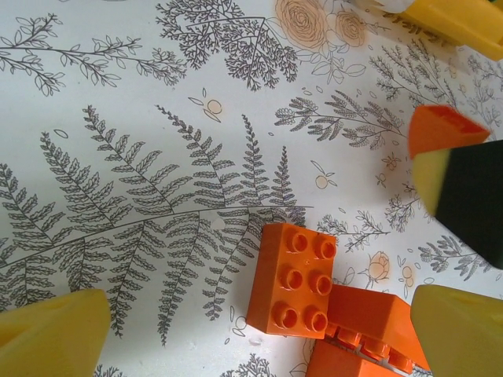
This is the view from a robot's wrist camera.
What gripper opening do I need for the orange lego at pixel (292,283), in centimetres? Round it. Just about 4 cm.
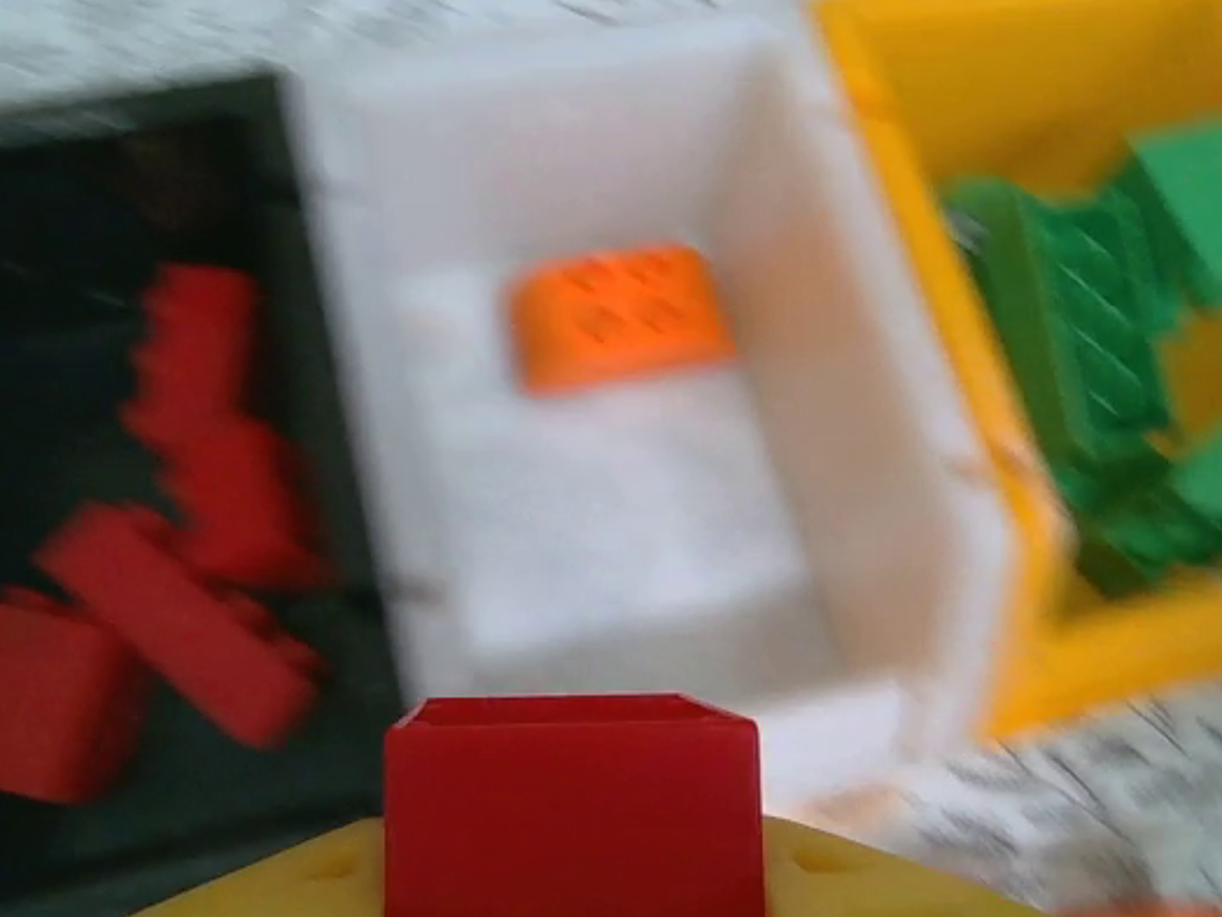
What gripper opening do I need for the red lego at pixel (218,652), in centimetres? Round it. Just about 2 cm.
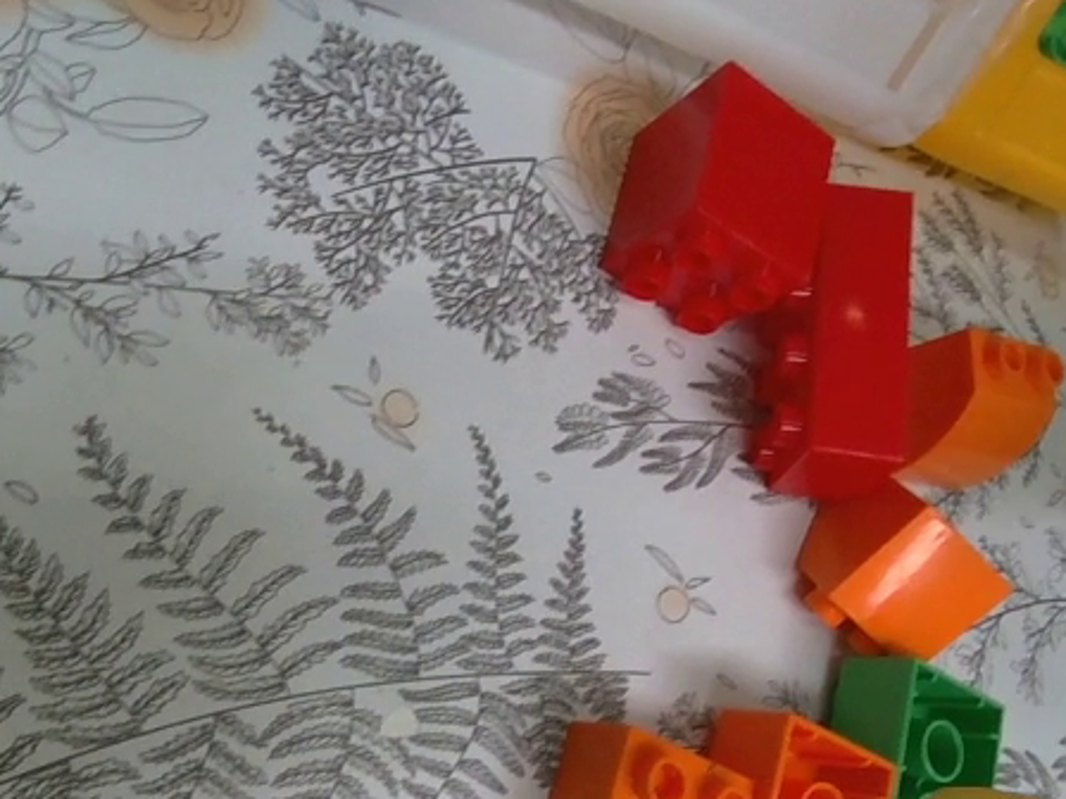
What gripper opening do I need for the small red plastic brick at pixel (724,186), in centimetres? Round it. Just about 4 cm.
